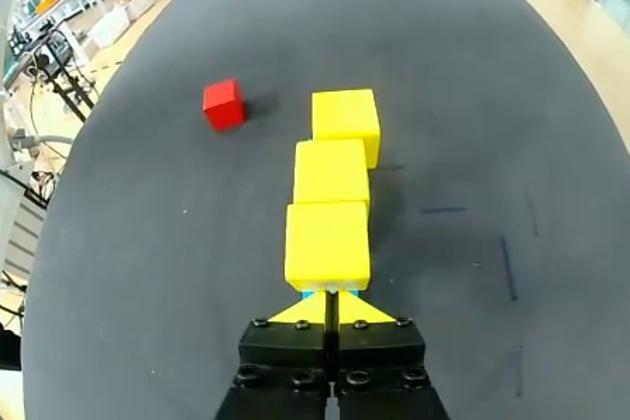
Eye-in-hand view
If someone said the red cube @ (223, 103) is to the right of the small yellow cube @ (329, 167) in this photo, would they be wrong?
yes
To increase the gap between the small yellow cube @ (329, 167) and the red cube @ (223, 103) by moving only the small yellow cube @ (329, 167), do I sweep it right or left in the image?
right
